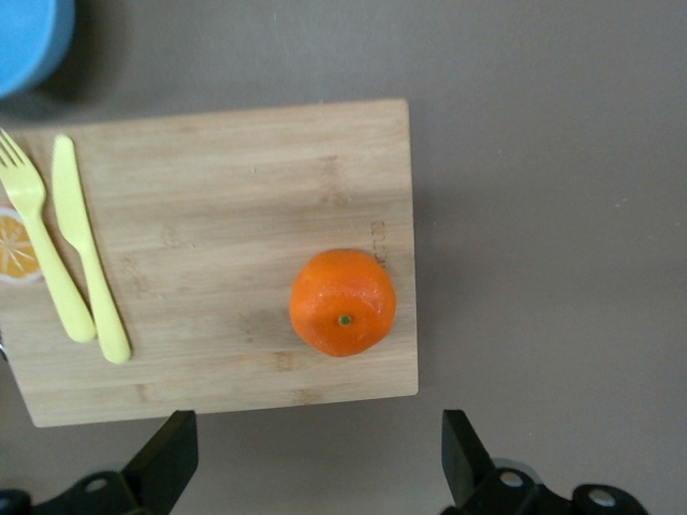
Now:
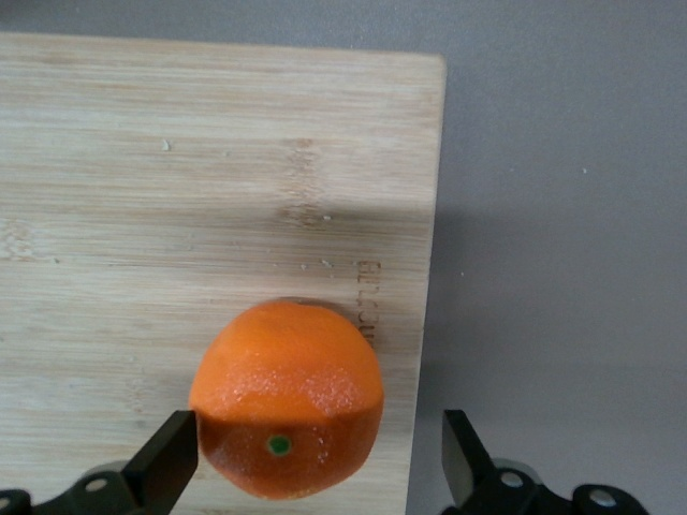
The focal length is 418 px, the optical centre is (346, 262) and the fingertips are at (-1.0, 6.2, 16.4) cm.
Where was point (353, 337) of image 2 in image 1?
[375, 265]
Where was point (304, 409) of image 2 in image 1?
[355, 300]
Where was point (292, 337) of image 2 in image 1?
[343, 265]
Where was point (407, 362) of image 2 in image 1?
[407, 280]
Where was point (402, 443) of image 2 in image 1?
[410, 331]
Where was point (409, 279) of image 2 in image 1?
[402, 229]
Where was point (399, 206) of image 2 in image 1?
[391, 187]
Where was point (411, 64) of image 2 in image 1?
[388, 106]
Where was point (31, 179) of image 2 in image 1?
[176, 199]
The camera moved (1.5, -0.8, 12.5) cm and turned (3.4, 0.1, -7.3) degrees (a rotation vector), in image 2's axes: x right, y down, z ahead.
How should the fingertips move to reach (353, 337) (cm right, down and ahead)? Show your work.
Match in image 1: (375, 265)
Lens distortion: small
Without the rotation = (375, 265) rotated by (-3.4, -0.1, 7.3) degrees = (372, 293)
Shift in y = 293 - 337 = -44 px
Pixels from centre = 293 - 262 = 31 px
Depth = (focal length * move down - pixels from centre * move ahead) / shift = (418 * (-0.8) - 31 * 12.5) / (-44) = (-334.4 - 387.5) / (-44) = -721.9 / (-44) = 16.4 cm
Right of the camera = (x - centre x) * depth / focal length = (353 - 346) * 16.4 / 418 = 0.3 cm
Down from the camera = (y - centre y) * depth / focal length = (337 - 262) * 16.4 / 418 = 2.9 cm
Offset = (right, down, depth) - fingertips = (0.3, 2.9, 16.4) - (-1.0, 6.2, 16.4) = (1.3, -3.3, 0.0) cm
Would closing now pinch that exact spot? no
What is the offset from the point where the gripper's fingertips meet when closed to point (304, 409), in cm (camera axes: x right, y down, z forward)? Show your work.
Match in image 1: (355, 300)
Lens distortion: small
Without the rotation = (355, 300) rotated by (-3.4, -0.1, 7.3) degrees = (348, 326)
Shift in y = 326 - 409 = -83 px
Pixels from centre = 326 - 262 = 64 px
Depth = (focal length * move down - pixels from centre * move ahead) / shift = (418 * (-0.8) - 64 * 12.5) / (-83) = (-334.4 - 800) / (-83) = -1134.4 / (-83) = 13.7 cm
Right of the camera = (x - centre x) * depth / focal length = (304 - 346) * 13.7 / 418 = -1.4 cm
Down from the camera = (y - centre y) * depth / focal length = (409 - 262) * 13.7 / 418 = 4.8 cm
Offset = (right, down, depth) - fingertips = (-1.4, 4.8, 13.7) - (-1.0, 6.2, 16.4) = (-0.4, -1.4, -2.7) cm
Would closing now pinch that exact spot? maybe
